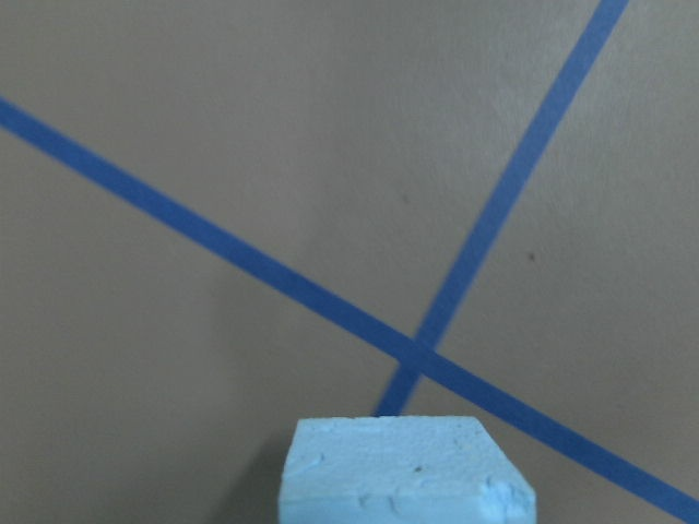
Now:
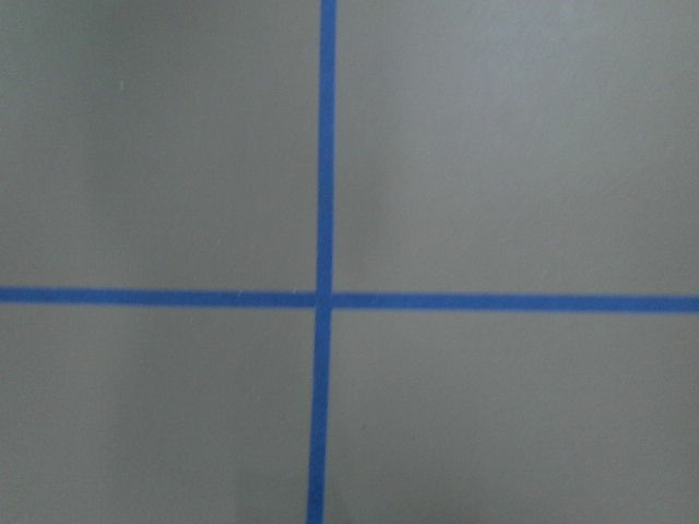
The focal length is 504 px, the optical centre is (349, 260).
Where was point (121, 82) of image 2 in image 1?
out of view
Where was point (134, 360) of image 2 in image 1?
out of view
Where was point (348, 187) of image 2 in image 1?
out of view
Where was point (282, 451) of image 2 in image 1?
out of view
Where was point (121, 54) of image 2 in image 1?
out of view
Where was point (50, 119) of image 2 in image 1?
out of view
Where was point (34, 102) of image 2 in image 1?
out of view
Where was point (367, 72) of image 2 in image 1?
out of view
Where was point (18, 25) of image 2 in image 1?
out of view
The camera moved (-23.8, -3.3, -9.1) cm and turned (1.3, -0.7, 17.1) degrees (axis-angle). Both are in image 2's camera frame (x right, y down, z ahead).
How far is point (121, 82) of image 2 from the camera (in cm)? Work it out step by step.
In image 1: out of view, so can't triangulate
Estimated depth ~ 34.8 cm
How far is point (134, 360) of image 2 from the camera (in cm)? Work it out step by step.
In image 1: out of view, so can't triangulate
Estimated depth ~ 34.4 cm
